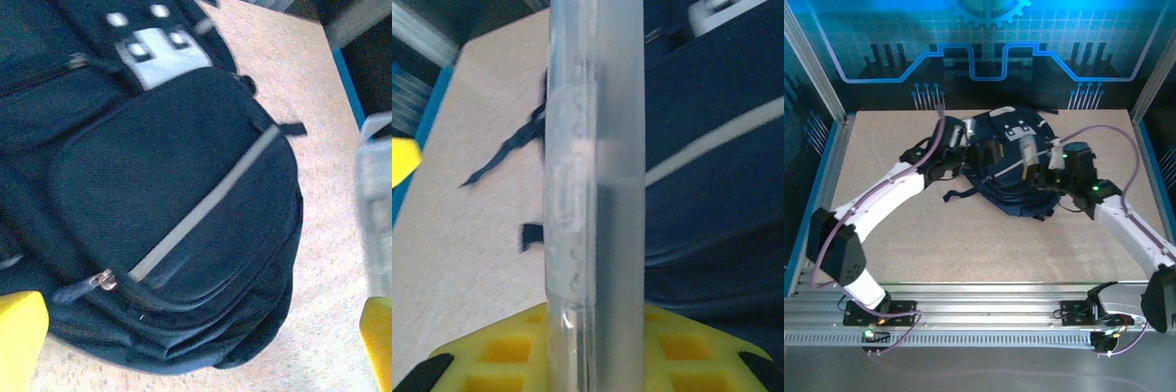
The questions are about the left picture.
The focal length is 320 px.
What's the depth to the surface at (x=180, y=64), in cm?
Approximately 31.8 cm
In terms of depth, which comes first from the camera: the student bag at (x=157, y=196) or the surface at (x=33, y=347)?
The surface at (x=33, y=347)
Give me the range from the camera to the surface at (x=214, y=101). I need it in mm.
Approximately 318 mm
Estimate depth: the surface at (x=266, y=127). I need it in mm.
Approximately 337 mm
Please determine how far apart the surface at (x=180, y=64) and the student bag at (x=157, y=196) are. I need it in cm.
Approximately 15.0 cm
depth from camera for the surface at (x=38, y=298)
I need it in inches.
Approximately 3.6 in
